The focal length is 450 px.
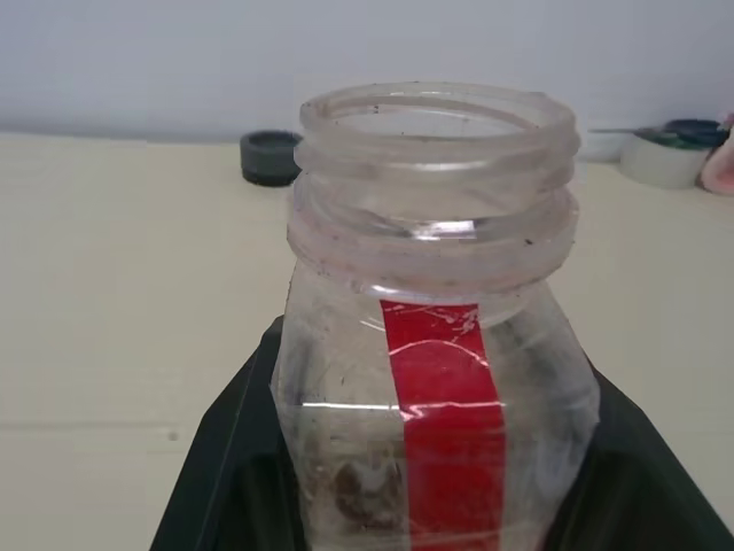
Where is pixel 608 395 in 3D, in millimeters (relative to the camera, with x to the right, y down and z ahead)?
(39, 19, 72)

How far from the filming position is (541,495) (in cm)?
6.3

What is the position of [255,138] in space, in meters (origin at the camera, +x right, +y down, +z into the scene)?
(-0.114, -0.142, 0.463)

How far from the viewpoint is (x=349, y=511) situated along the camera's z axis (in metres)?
0.064

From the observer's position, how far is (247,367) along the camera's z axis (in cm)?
7.4

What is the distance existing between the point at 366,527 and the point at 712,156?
0.622 m

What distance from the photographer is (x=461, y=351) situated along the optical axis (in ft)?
0.214

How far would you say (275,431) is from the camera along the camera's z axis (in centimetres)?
6.2

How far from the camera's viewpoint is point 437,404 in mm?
62

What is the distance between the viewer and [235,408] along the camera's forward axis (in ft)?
0.222

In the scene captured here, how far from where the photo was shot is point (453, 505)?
2.46 inches
